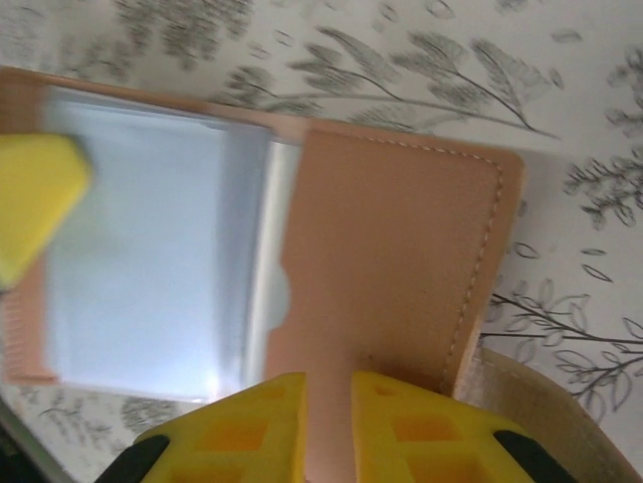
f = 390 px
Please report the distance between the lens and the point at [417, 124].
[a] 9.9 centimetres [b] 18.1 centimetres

a

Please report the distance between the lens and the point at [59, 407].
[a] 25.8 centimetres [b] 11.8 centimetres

a

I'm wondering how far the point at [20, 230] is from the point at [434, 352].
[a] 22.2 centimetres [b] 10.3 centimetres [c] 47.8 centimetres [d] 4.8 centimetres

b

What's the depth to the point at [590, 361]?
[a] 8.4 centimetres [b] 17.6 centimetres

a

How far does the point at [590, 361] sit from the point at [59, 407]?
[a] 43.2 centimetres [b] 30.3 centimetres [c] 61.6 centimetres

b

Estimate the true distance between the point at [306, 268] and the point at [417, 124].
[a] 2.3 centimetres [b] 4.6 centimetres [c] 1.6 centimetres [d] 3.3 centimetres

b

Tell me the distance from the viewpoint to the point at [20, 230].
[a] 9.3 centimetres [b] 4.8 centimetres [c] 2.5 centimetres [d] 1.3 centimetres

a

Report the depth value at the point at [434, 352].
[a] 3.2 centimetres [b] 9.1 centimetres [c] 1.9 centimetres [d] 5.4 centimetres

b

